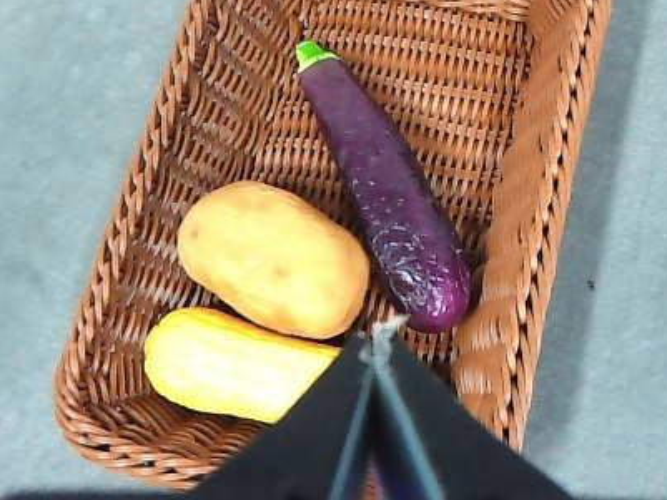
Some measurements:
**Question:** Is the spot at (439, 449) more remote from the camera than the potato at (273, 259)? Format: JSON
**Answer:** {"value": false}

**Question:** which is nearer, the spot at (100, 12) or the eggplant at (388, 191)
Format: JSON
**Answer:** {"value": "eggplant at (388, 191)"}

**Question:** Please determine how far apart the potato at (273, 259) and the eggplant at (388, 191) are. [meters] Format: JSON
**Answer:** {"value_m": 0.060}

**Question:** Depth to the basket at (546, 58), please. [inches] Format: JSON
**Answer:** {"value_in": 13.9}

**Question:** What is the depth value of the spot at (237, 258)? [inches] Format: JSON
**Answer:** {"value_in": 12.4}

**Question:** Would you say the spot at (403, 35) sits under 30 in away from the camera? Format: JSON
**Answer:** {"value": true}

